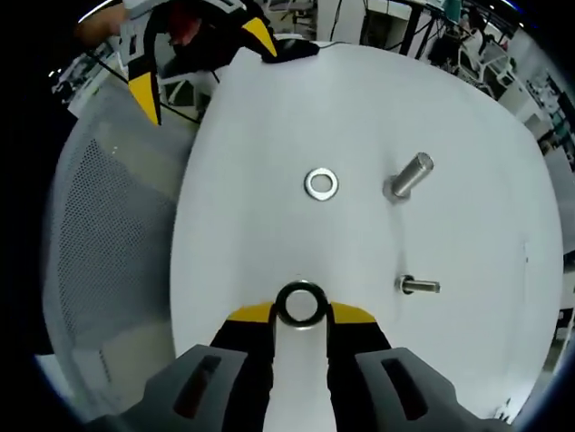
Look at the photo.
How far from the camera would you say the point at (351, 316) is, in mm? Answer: 84 mm or so.
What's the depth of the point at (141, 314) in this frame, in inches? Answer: The point at (141, 314) sits about 6.4 in away.
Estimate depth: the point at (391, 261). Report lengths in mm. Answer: That's 165 mm.
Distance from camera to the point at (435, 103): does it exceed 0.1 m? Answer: Yes.
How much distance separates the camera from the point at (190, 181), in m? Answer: 0.210 m from the camera.
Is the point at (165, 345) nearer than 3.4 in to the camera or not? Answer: No.
